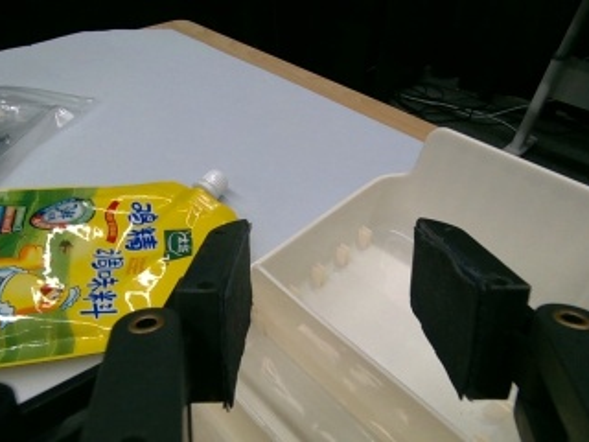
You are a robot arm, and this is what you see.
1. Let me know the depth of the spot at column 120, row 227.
About 28.7 centimetres.
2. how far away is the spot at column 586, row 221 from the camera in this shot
About 20.8 centimetres.
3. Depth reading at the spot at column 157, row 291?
About 24.6 centimetres.
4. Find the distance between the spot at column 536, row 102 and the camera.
About 145.7 centimetres.
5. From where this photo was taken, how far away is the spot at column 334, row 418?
About 20.4 centimetres.
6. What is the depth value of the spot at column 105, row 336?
About 22.3 centimetres.
